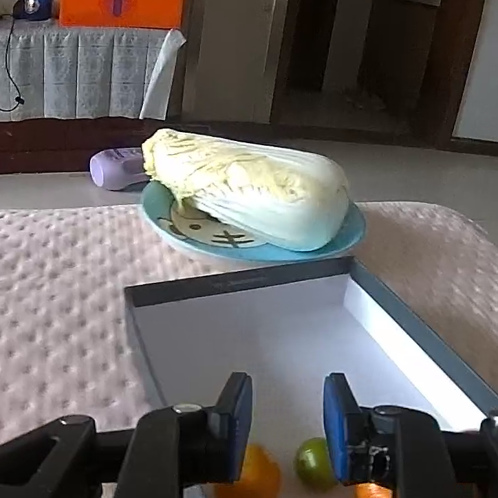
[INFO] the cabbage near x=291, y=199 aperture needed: 0.07 m
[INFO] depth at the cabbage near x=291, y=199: 0.42 m
